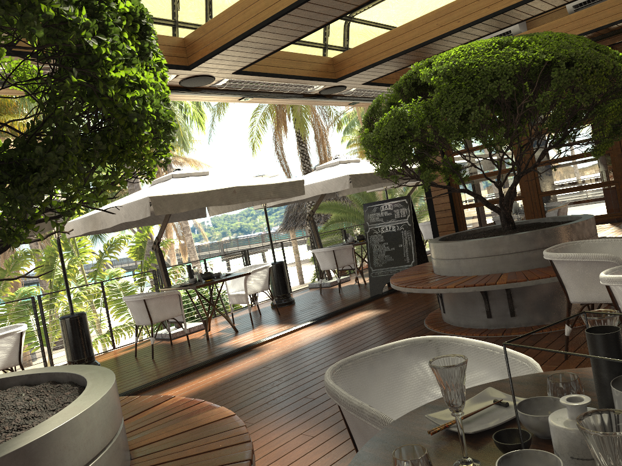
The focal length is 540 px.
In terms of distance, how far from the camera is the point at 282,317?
769cm

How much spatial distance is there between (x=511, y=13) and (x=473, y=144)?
136 inches

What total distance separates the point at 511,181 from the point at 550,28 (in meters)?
2.30

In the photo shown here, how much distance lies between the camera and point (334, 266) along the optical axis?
29.7 ft

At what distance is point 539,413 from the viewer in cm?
126

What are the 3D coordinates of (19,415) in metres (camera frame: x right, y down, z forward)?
(-1.05, 0.69, 1.93)

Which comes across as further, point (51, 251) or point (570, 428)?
point (51, 251)

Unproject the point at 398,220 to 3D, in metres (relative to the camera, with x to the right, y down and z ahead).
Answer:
(1.30, -0.03, 8.00)

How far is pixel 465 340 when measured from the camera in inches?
79.2

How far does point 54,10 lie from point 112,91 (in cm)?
28

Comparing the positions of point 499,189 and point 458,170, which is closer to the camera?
point 499,189

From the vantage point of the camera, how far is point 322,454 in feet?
9.96

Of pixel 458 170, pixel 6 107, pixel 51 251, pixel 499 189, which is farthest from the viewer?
pixel 6 107

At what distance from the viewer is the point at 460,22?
18.4 ft

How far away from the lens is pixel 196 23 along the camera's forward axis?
17.9 ft

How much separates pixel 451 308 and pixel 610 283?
2.77m

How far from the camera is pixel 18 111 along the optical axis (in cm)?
2152

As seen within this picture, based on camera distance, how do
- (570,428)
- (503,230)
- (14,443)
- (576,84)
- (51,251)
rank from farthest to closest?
1. (51,251)
2. (503,230)
3. (576,84)
4. (14,443)
5. (570,428)

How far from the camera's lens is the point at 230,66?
542cm

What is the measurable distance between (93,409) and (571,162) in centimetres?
755

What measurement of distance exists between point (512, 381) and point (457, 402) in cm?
55

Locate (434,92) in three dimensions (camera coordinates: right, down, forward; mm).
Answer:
(1243, -1317, 5441)

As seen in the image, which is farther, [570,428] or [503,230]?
[503,230]
